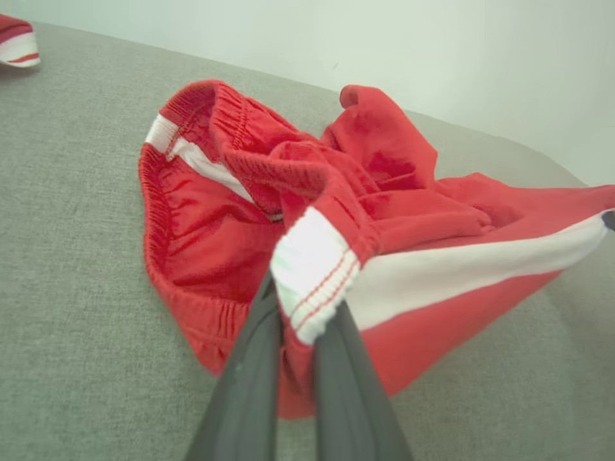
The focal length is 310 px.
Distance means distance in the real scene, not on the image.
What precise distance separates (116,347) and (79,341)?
0.02m

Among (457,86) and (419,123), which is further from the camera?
(457,86)

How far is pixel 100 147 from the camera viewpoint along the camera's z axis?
0.649 feet

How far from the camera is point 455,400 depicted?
170 millimetres

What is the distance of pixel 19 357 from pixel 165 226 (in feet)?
0.28

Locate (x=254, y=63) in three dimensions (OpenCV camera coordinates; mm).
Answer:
(-99, -315, 585)

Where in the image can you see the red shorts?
[395,211]

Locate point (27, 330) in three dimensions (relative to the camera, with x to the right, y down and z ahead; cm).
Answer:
(-12.1, 4.3, 12.2)

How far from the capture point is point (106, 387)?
121 millimetres

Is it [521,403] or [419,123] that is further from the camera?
[419,123]

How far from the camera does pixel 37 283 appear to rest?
13.4cm

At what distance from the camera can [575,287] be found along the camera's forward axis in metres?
0.28

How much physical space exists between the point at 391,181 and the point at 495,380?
0.14 m

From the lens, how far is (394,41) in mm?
613

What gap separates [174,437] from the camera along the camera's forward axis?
120 mm

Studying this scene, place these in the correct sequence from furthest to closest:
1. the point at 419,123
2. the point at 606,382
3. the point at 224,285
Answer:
1. the point at 419,123
2. the point at 606,382
3. the point at 224,285

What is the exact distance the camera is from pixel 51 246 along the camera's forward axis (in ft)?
0.48

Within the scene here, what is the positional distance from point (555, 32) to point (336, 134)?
0.72m
